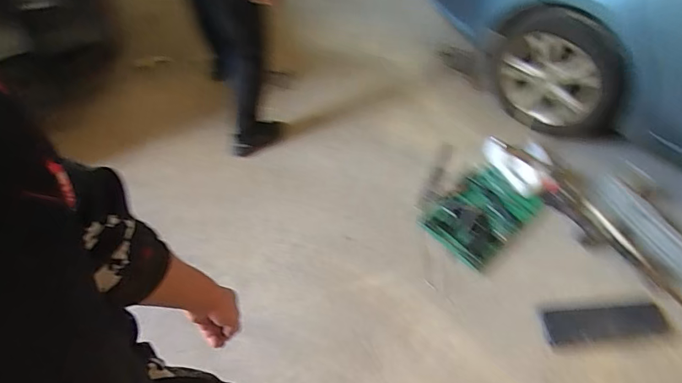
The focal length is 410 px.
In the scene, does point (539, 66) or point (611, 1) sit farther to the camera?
point (539, 66)

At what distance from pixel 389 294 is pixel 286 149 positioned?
81.9 centimetres

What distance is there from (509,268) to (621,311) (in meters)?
0.389

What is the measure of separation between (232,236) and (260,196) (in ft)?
0.642

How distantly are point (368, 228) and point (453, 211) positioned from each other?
1.148 ft

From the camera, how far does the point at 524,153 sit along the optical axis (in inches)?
68.37

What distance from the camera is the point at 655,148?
169.4 centimetres

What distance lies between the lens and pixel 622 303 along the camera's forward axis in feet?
4.596

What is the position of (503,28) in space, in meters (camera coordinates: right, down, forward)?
(0.753, -0.755, 1.867)

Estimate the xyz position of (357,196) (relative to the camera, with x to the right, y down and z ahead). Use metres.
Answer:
(0.073, 0.022, 1.741)

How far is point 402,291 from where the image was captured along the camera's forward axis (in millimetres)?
1471

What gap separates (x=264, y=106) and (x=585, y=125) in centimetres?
144.8

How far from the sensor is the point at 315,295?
58.00 inches

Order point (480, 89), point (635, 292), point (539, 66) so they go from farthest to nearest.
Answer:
point (480, 89)
point (539, 66)
point (635, 292)

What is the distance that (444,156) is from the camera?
6.027ft

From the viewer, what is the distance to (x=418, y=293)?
1.463 meters

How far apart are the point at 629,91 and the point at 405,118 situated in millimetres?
970

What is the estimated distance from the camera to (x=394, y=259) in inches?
60.98

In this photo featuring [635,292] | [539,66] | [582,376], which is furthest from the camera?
[539,66]

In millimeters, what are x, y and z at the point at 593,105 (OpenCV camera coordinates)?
(1055, -360, 1663)

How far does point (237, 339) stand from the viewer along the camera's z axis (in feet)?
4.444

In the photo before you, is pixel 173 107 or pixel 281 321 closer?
pixel 281 321

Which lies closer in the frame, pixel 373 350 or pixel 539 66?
pixel 373 350
